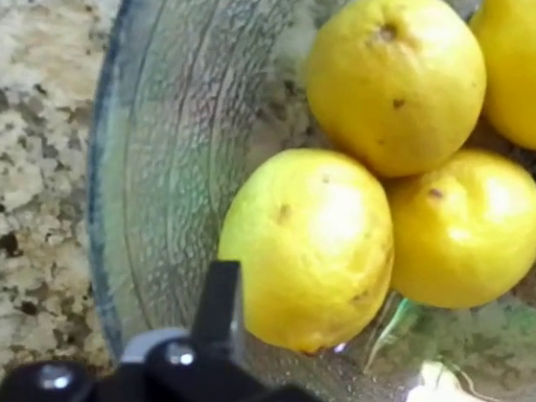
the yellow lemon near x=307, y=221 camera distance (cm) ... 20
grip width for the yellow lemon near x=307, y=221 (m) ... 0.05
